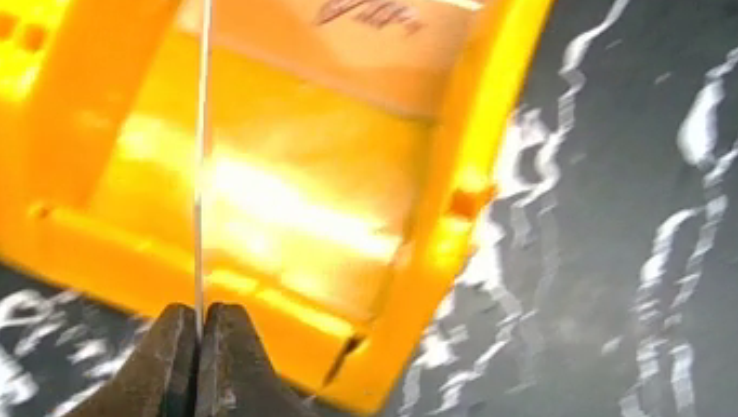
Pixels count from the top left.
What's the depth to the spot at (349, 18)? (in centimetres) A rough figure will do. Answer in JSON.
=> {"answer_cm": 31}
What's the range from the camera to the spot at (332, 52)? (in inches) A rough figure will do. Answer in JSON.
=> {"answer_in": 12}
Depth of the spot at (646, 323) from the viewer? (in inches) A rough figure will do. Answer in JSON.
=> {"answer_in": 12}
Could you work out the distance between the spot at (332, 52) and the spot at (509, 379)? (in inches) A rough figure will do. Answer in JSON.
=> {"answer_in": 5}
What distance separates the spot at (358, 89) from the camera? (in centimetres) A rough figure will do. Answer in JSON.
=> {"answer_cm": 30}
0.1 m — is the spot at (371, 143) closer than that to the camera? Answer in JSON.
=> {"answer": false}
